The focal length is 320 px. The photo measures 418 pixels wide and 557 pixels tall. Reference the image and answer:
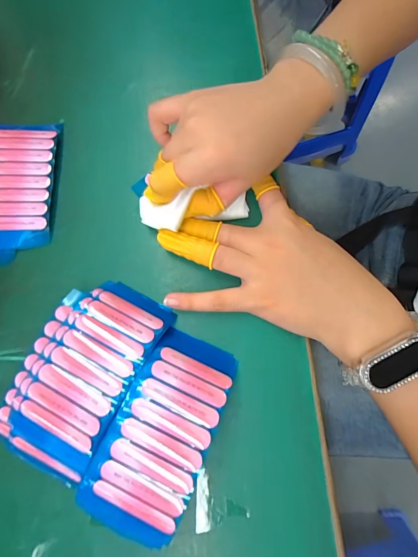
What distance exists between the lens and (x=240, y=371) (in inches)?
9.78

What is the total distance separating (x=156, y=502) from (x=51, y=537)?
91mm

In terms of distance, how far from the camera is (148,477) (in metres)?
0.210

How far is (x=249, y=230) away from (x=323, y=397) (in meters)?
0.216

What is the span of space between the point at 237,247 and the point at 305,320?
0.228 feet

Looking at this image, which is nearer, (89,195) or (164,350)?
(164,350)

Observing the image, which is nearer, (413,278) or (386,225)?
(413,278)

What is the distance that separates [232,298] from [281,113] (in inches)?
5.35

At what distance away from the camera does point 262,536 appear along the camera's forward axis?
23.7cm

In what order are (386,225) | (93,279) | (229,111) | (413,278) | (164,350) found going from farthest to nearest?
(386,225), (413,278), (93,279), (164,350), (229,111)

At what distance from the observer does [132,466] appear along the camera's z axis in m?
0.210

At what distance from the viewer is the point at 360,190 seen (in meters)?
0.466

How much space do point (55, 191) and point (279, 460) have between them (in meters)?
0.269

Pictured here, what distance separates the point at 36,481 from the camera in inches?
9.95

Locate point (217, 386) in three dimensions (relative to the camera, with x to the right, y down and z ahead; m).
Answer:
(0.007, 0.066, 0.223)

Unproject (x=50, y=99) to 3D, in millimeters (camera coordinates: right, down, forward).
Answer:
(-148, -171, 288)

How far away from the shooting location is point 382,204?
447 mm

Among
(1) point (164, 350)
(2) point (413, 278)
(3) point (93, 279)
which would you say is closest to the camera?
(1) point (164, 350)

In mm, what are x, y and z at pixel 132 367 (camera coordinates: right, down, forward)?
(-47, 53, 222)

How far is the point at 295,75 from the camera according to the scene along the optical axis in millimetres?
204

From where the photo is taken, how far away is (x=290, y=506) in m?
0.241

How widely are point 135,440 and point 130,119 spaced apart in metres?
0.258

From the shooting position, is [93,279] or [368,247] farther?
[368,247]
